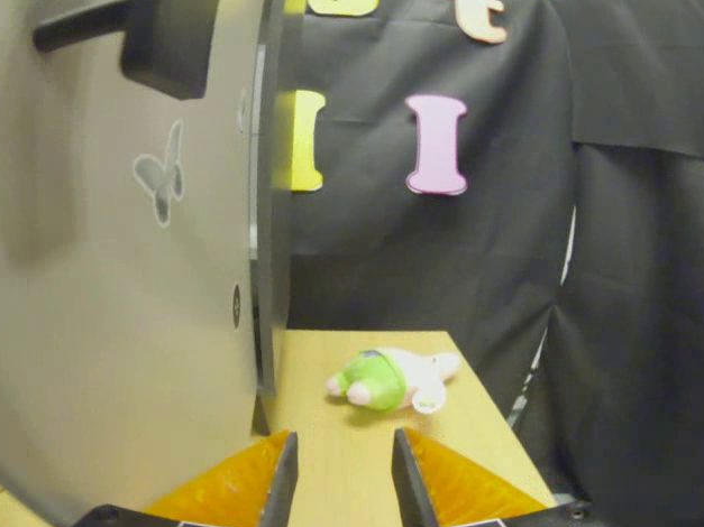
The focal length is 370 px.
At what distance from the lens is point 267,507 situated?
0.079 metres

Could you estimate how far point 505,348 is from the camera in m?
1.064

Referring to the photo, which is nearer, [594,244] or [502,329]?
[594,244]

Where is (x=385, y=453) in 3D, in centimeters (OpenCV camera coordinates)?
(5.7, 33.7, 49.0)

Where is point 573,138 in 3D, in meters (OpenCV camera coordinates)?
(0.651, -0.434, 0.857)

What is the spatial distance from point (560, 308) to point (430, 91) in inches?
32.36

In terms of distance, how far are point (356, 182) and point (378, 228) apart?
0.144m

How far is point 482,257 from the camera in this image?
96.2cm

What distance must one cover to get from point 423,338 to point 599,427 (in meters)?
0.682

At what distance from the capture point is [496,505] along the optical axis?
73 millimetres

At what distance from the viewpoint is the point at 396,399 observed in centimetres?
55.7

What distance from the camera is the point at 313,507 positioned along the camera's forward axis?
0.377m

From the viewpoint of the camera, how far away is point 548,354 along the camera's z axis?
41.31 inches

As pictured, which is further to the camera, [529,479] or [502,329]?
[502,329]

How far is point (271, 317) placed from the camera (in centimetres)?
41.9

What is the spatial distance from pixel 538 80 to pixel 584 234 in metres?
0.531

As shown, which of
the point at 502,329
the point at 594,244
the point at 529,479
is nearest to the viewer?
the point at 529,479

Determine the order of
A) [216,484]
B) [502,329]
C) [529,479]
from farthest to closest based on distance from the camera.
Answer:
[502,329]
[529,479]
[216,484]

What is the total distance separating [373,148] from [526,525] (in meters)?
0.898

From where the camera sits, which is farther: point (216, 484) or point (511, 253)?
point (511, 253)

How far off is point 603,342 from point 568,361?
0.560 ft

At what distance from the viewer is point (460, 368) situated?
2.375ft

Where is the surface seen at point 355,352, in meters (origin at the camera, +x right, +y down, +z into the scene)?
(0.009, 0.224, 0.773)
